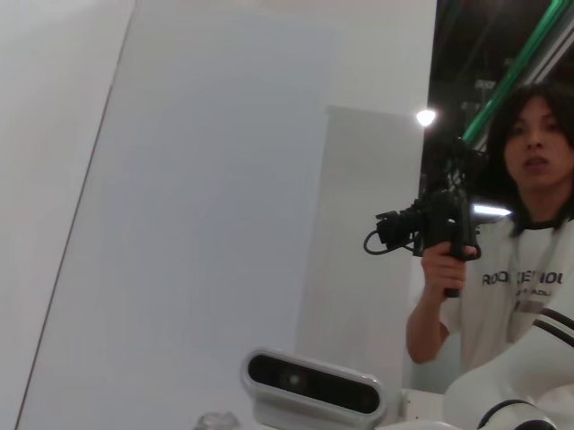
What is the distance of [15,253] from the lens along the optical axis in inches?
29.26

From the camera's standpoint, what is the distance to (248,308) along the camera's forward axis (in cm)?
86.7

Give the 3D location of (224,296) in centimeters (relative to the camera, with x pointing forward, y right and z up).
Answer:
(87.1, -9.1, -12.6)

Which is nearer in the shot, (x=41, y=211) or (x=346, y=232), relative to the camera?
(x=41, y=211)

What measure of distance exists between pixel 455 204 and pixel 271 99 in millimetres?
378

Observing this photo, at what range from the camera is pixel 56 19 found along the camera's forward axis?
2.560 ft

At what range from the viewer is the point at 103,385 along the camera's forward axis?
81.6 centimetres

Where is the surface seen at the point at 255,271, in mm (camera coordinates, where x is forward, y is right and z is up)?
(888, -43, -88)

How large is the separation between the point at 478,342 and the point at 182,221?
64.9 centimetres

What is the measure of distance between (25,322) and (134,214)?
9.16 inches

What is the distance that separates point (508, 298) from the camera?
3.604 ft

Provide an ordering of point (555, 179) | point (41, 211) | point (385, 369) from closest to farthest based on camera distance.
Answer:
point (41, 211)
point (555, 179)
point (385, 369)

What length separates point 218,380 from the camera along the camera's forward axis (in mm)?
827

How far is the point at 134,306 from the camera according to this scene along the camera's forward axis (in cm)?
85.8

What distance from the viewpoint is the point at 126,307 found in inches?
33.71

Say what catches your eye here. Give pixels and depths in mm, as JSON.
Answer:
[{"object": "person", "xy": [529, 270], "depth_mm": 1089}]

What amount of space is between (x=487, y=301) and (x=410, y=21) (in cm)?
168.7

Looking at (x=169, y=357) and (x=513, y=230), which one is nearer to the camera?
(x=169, y=357)
